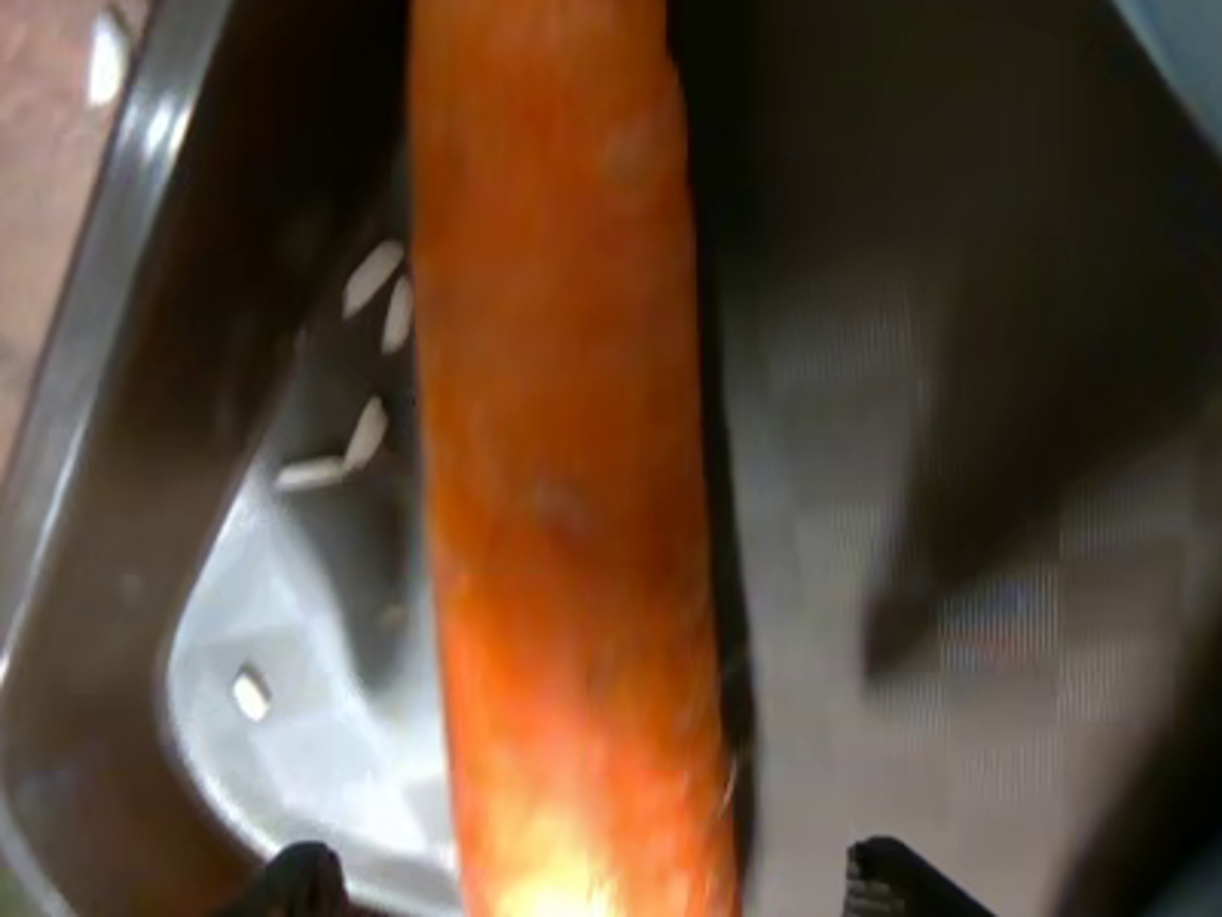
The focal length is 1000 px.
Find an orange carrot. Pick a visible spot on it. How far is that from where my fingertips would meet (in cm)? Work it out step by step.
Where the fingertips would meet: pixel (585, 890), depth ≈ 9.5 cm
Orange carrot: pixel (548, 129), depth ≈ 6.6 cm
Ahead = object depth - fingertip depth = 6.6 - 9.5 = -2.9 cm
Right of the fingertips ≈ -0.2 cm
Down from the fingertips ≈ -6.1 cm
Distance = sqrt(ahead^2 + right^2 + down^2) = sqrt((-2.9)^2 + (-0.2)^2 + (-6.1)^2) = 6.8 cm
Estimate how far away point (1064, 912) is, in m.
0.131
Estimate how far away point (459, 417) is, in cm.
7.4
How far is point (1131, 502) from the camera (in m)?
0.094
